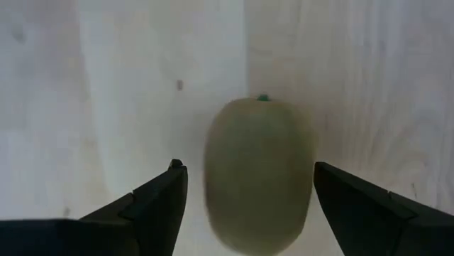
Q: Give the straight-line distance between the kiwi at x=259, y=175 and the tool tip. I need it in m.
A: 0.014 m
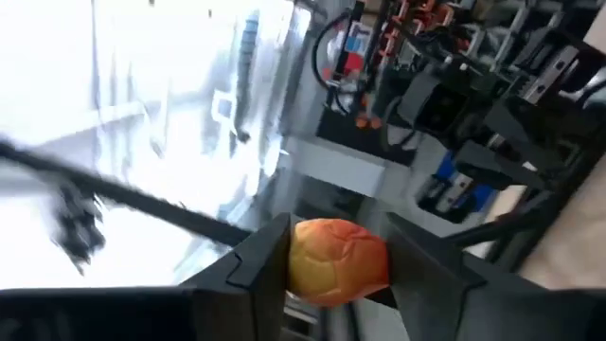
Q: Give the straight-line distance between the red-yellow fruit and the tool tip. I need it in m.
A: 0.020 m
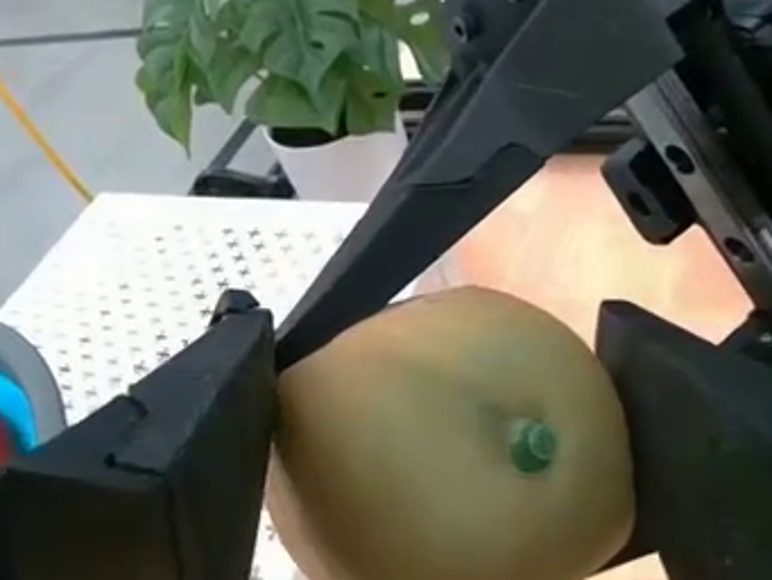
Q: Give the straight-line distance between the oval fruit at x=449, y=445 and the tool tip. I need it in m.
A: 0.029 m
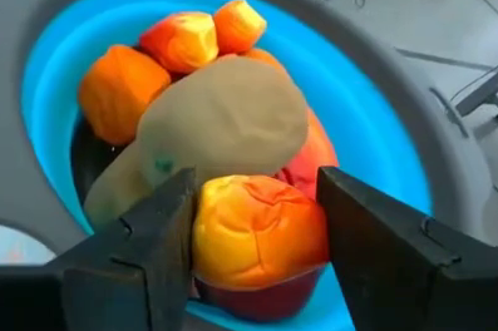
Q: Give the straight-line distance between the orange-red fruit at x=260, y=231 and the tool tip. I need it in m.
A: 0.021 m
